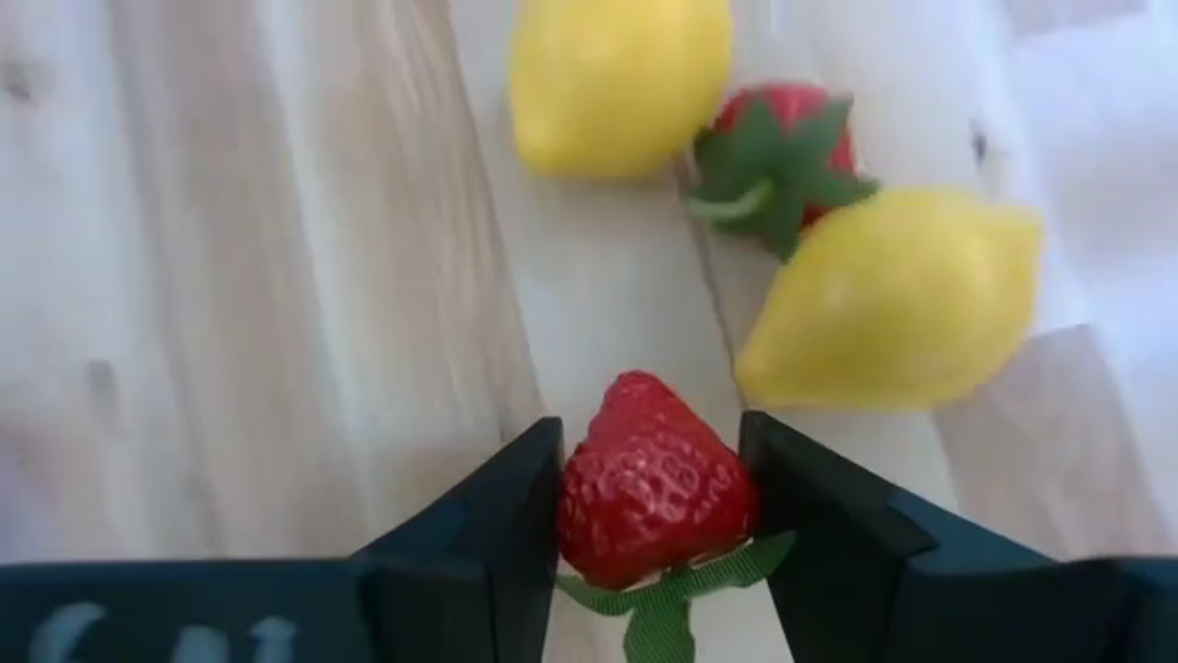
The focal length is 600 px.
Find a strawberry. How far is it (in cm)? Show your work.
Location: (659, 498)
Edges: (573, 566), (710, 430)
Size in the image = sqrt((710 - 573)^2 + (566 - 430)^2) = 193 px
Physical size ≈ 2.9 cm
Distance = focal length * physical size / size in the image = 600 * 2.9 / 193 = 9.0 cm
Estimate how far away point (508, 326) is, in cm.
13.7
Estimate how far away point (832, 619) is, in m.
0.072
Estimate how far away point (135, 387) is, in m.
0.131
